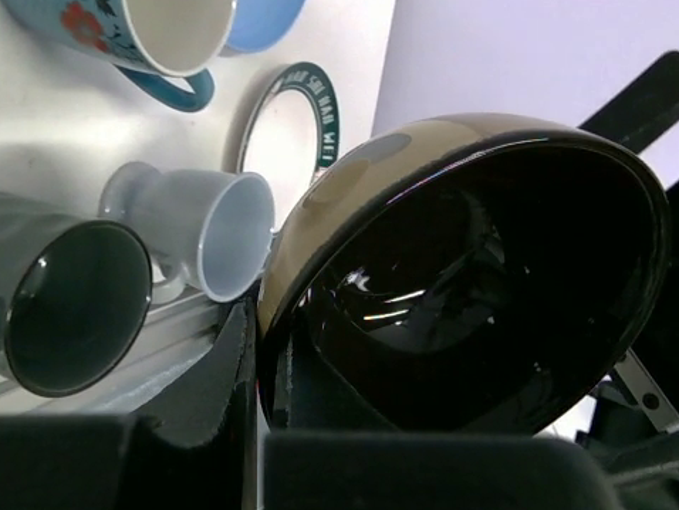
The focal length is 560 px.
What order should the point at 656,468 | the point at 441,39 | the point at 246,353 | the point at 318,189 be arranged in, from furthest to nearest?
the point at 441,39 → the point at 656,468 → the point at 318,189 → the point at 246,353

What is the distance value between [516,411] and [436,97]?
678mm

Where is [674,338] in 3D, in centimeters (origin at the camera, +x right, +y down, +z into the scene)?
(12.4, 3.1, 21.6)

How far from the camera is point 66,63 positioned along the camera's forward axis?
0.31 meters

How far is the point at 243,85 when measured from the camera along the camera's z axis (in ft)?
1.57

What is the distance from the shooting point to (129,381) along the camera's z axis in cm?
43.9

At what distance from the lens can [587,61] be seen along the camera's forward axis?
717mm

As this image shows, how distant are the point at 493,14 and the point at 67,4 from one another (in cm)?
64.5

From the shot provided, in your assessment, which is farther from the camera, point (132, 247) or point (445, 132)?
point (132, 247)

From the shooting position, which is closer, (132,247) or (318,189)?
(318,189)

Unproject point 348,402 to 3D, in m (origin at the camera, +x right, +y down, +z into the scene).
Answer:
(0.001, 0.022, 0.084)

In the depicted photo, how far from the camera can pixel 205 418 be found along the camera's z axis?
0.07 m

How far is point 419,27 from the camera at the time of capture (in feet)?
2.58

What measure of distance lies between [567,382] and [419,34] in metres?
0.70

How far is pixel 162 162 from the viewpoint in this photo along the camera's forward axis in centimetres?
41.2

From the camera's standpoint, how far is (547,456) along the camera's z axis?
1.33 inches

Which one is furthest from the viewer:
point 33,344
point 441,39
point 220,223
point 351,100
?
point 441,39

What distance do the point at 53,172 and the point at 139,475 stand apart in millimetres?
334

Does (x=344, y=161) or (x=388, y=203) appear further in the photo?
(x=344, y=161)

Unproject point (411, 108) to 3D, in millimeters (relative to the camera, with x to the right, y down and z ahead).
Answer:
(103, -212, 811)

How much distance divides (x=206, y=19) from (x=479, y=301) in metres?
0.20

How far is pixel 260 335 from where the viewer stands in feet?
0.39

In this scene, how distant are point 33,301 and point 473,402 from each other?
25.4cm
